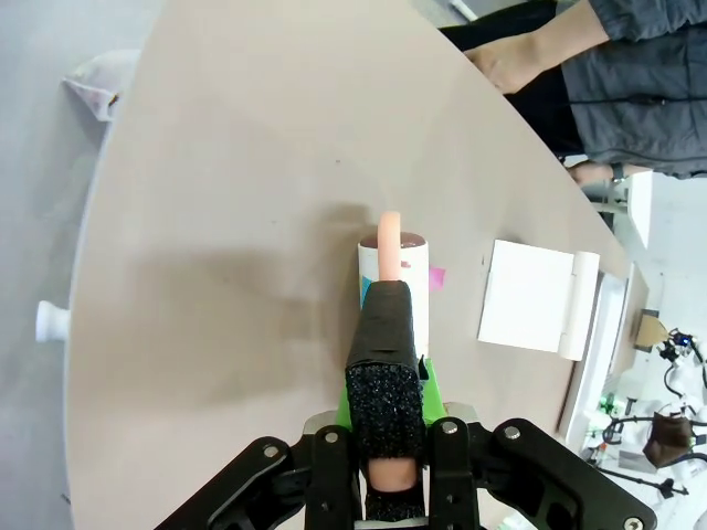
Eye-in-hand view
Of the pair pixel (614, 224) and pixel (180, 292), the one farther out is pixel (614, 224).
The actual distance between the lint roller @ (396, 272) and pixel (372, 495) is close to 104mm.
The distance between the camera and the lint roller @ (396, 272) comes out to 185mm.
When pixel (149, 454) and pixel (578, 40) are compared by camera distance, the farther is pixel (578, 40).
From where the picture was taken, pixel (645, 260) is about 3239mm away.
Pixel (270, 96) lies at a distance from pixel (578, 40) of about 495mm.
